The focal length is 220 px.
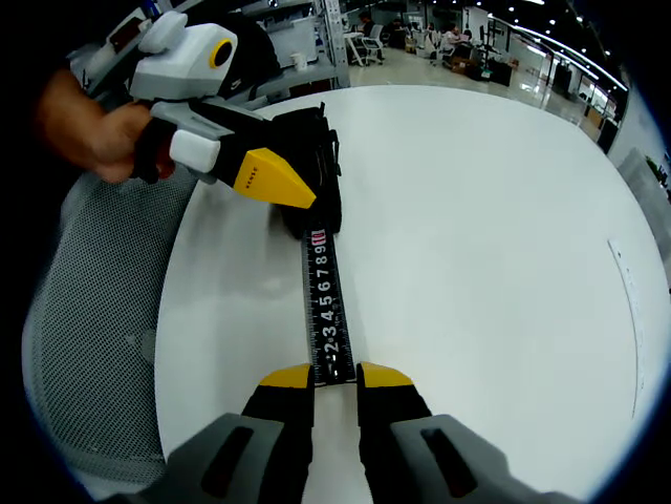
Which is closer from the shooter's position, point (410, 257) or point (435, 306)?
point (435, 306)

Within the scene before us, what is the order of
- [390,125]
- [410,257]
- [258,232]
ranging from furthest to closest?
[390,125]
[258,232]
[410,257]

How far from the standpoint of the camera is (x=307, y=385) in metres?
0.083

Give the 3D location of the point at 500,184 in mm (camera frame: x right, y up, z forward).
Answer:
(182, 86, 192)

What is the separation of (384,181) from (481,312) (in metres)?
0.149

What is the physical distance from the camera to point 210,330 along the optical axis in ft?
0.507

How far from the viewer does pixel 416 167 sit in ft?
0.699

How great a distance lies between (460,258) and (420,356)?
3.24 inches

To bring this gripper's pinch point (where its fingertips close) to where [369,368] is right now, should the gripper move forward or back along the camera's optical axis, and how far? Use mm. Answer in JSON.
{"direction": "back", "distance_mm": 27}

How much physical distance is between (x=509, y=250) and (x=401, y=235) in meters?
0.103

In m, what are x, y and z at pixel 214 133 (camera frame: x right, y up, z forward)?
(-0.074, 0.074, 0.099)

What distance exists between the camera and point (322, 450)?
4.12 inches

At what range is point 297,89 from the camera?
1028 millimetres

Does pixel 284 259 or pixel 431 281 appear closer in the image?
pixel 431 281

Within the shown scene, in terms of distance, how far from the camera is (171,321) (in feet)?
0.530

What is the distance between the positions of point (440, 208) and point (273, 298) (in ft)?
0.536

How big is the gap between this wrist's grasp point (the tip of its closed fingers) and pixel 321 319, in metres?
0.031

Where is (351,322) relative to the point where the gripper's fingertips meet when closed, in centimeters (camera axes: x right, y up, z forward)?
(0.4, 1.9, 2.1)

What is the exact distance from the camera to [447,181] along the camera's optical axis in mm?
200

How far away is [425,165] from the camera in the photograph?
0.214 m

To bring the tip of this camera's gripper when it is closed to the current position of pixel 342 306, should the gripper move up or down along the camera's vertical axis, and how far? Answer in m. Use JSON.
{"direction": "up", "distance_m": 0.034}

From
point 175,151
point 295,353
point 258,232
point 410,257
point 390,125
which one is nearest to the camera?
point 175,151

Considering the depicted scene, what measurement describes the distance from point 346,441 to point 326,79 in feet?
3.386

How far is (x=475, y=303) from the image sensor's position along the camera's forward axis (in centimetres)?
13.9

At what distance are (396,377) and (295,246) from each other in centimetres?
13.1

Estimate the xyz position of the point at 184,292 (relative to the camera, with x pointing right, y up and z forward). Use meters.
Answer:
(-0.151, -0.031, 0.175)
